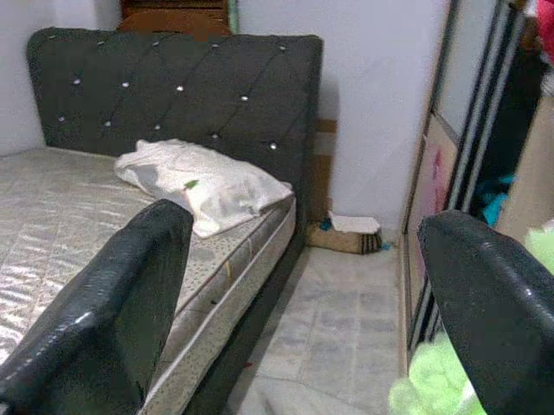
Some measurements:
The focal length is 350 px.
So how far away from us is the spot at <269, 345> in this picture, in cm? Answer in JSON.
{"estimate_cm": 114.4}
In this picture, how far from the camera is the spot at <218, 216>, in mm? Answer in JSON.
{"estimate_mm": 1040}
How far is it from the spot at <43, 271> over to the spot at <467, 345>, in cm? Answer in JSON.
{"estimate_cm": 92.7}
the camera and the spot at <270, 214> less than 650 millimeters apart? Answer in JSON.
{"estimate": false}
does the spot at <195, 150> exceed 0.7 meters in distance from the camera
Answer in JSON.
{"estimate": true}
